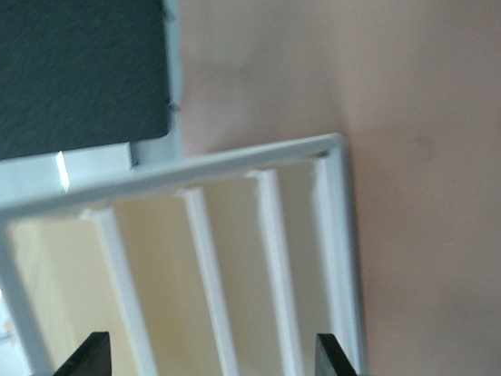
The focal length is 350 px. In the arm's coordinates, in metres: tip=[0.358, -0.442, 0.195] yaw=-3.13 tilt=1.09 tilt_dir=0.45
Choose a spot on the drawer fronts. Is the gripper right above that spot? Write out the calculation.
Drawer fronts: pixel (214, 271)
Going straight down, the gripper lands at: (459, 238)
Gap right in the image: about -0.105 m
Gap up in the image: about -0.037 m
Image right, in the arm's axes = (cos(yaw), sin(yaw)) = (cos(-3.13), sin(-3.13)) = (-1.000, -0.012)
Image up, in the arm's axes = (-sin(yaw), cos(yaw)) = (0.012, -1.000)
Move = gap right * image right + gap up * image up = -0.105 * (-1.000, -0.012) + (-0.037) * (0.012, -1.000) = (0.105, 0.038) m
Target = tip + move = (0.358, -0.442) + (0.105, 0.038) = (0.463, -0.404) m
Length of the move = sqrt(0.105^2 + 0.038^2) = 0.112 m
Lined up (within 0.02 m)? 0.112 >= 0.02, so no
